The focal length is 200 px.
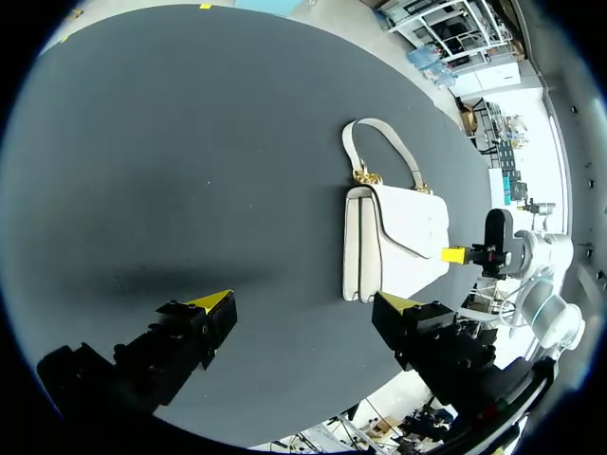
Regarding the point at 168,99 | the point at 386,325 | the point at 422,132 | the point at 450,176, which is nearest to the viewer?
the point at 386,325

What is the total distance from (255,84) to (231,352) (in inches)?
11.10

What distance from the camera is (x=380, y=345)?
288 mm

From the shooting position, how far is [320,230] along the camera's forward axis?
0.705ft

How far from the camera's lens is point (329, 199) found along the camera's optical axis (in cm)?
22.0

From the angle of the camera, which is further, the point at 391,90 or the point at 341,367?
the point at 391,90

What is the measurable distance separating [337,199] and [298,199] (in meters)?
0.05

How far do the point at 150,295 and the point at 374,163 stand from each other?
0.30m

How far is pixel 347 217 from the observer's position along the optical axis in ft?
0.71

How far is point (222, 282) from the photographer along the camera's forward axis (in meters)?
0.17

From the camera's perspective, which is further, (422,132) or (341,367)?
(422,132)

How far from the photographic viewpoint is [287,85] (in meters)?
0.19

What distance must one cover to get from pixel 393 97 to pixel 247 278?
1.233 feet

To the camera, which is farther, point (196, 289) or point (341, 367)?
point (341, 367)

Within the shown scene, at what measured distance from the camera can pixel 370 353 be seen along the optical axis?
0.903ft

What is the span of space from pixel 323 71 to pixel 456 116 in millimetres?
4972

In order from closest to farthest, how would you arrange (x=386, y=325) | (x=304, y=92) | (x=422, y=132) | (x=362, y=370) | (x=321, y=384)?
(x=386, y=325), (x=304, y=92), (x=321, y=384), (x=362, y=370), (x=422, y=132)

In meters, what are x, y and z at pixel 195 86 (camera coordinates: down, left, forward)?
(-0.136, 0.106, 0.141)

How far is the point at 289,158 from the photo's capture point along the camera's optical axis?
0.639 feet

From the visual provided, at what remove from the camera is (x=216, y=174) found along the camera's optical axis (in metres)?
0.16

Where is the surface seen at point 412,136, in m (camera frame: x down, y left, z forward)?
(-0.170, -0.206, 0.313)

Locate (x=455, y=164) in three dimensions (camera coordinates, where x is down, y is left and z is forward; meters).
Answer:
(-0.182, -0.454, 0.452)

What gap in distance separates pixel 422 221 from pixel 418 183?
0.11 m
